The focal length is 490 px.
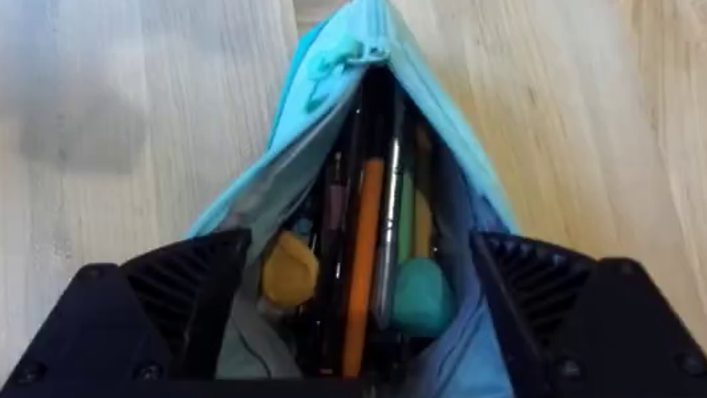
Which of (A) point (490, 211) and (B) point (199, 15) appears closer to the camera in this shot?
(A) point (490, 211)

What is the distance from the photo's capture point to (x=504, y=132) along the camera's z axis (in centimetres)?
31.0

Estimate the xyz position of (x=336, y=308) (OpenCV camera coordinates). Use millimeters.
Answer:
(-9, 54, 240)

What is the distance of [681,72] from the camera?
1.107ft

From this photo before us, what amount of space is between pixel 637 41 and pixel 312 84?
24.6cm

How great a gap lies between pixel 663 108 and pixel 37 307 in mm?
402

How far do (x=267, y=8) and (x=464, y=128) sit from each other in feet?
0.539

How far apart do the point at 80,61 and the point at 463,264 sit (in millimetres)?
245

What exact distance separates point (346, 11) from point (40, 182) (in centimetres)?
19.0

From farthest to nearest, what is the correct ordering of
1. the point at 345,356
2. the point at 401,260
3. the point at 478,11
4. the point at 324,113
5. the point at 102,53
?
the point at 478,11, the point at 102,53, the point at 401,260, the point at 345,356, the point at 324,113

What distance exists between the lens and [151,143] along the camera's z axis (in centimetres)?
27.8

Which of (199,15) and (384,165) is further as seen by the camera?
(199,15)

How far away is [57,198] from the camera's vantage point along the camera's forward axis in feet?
0.870

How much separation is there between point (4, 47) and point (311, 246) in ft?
0.690

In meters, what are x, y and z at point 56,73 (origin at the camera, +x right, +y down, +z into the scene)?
(-0.170, -0.072, 0.278)

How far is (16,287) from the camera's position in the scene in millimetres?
254

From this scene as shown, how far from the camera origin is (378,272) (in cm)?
25.0

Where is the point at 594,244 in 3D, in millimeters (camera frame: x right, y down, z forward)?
(151, 29, 303)

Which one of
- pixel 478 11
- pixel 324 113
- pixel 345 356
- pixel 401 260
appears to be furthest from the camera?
pixel 478 11

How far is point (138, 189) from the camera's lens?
0.272 metres

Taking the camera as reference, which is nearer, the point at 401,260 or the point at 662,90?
the point at 401,260

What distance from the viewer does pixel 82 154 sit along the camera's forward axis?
0.890 ft

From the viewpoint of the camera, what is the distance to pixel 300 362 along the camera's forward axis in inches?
9.50
